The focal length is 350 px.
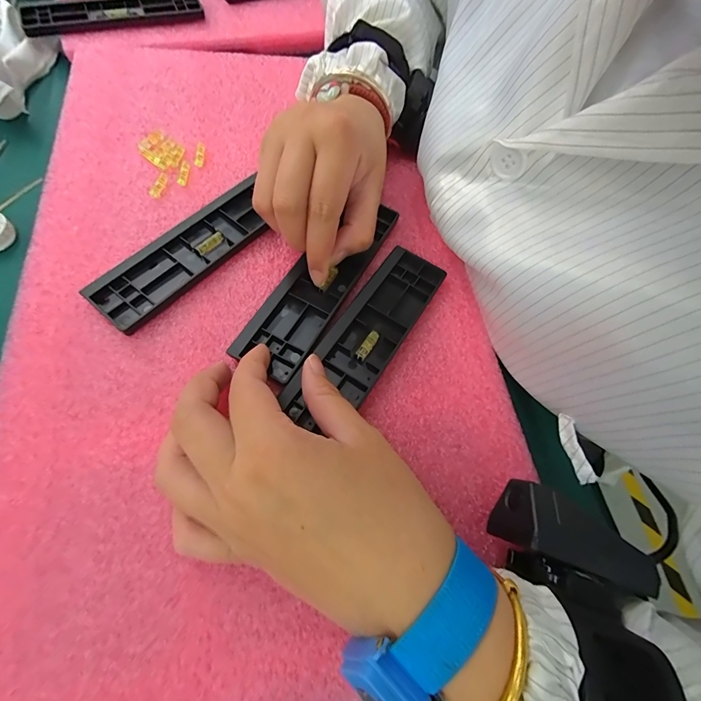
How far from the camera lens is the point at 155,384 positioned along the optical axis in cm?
20.5

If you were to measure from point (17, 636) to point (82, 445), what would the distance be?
0.081m

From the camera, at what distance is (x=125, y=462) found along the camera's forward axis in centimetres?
18.6

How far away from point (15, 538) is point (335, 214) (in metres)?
0.228

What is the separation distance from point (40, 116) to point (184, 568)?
396 millimetres

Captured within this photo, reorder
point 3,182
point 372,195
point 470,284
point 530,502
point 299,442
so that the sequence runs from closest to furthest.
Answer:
point 299,442 < point 530,502 < point 372,195 < point 470,284 < point 3,182

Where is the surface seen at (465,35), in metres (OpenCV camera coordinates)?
(0.074, -0.201, 0.224)

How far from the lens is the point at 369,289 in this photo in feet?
0.776

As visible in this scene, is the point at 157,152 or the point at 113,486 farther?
the point at 157,152

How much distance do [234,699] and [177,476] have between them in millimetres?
99

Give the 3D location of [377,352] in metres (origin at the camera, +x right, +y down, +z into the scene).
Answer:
(0.017, 0.002, 0.223)

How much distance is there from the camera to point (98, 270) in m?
0.233

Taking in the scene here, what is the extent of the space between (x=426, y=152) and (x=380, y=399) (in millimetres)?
181

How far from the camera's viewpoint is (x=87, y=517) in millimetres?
174

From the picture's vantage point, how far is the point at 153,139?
0.919 feet

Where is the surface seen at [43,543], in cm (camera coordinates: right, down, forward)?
(-14.6, 9.2, 16.7)

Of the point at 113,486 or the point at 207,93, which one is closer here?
the point at 113,486

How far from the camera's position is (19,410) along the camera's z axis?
190 mm

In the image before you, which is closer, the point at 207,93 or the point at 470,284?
the point at 470,284

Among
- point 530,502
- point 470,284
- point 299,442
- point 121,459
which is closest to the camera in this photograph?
point 299,442

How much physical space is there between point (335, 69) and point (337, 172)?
112 mm

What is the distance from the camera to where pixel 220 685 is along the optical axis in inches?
6.04

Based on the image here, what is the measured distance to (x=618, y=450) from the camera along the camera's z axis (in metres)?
0.180
